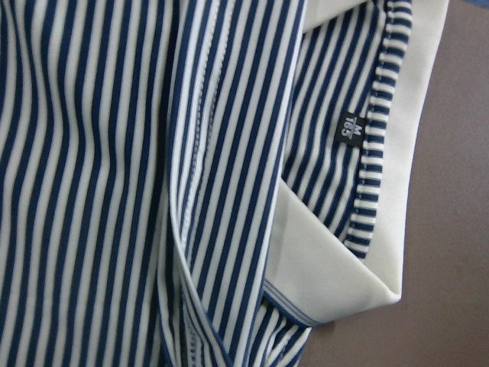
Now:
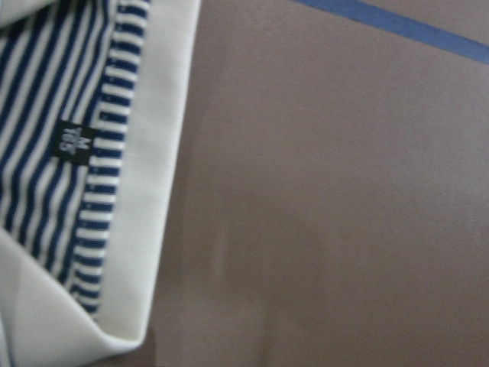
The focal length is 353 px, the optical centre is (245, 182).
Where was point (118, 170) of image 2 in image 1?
[382, 152]
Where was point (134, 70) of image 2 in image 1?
[397, 70]
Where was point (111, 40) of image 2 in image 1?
[380, 45]
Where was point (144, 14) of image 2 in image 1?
[409, 25]
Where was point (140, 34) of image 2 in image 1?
[406, 40]
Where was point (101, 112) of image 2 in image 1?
[369, 105]
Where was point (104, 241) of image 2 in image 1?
[375, 210]
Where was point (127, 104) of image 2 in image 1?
[390, 98]
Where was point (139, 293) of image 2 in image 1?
[395, 256]
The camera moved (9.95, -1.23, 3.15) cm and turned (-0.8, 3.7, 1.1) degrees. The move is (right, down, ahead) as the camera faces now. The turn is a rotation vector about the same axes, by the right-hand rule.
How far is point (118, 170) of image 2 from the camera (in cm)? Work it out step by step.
Same point in image 1: (382, 152)
Lens distortion: small
Corrected for the turn = (382, 152) rotated by (0.8, -3.7, -1.1) degrees = (356, 145)
Disparity in x = 356 - 118 = 238 px
Pixels from centre = 356 - 245 = 111 px
Depth = (focal length · move right - pixels from centre · move ahead) / disparity = (353 · 9.95 - 111 · 3.15) / 238 = (3512.35 - 349.65) / 238 = 3162.7 / 238 = 13.3 cm
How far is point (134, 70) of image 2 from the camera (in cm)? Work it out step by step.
Same point in image 1: (397, 70)
Lens distortion: small
Corrected for the turn = (397, 70) rotated by (0.8, -3.7, -1.1) degrees = (369, 65)
Disparity in x = 369 - 134 = 235 px
Pixels from centre = 369 - 245 = 124 px
Depth = (focal length · move right - pixels from centre · move ahead) / disparity = (353 · 9.95 - 124 · 3.15) / 235 = (3512.35 - 390.6) / 235 = 3121.75 / 235 = 13.3 cm
